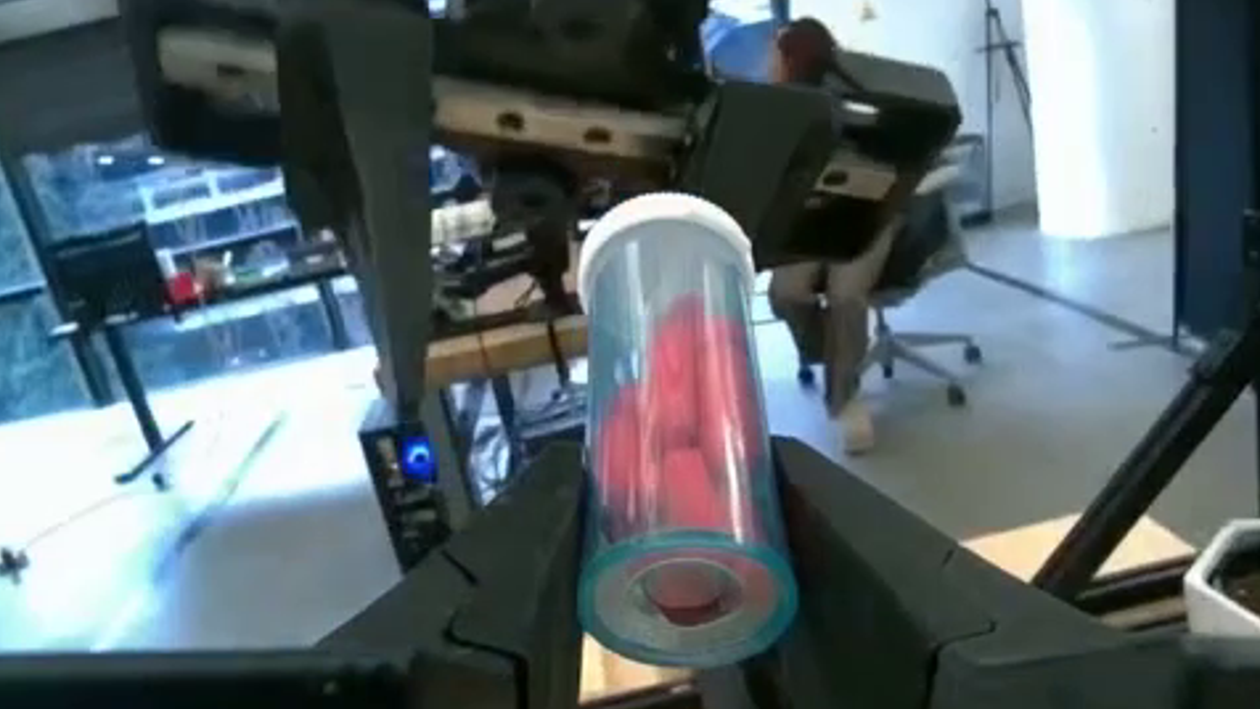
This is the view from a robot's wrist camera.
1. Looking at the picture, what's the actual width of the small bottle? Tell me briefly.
Probably around 20mm.
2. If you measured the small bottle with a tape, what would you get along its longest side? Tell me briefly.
About 60mm, I think.
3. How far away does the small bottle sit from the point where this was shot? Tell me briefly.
87mm, roughly.
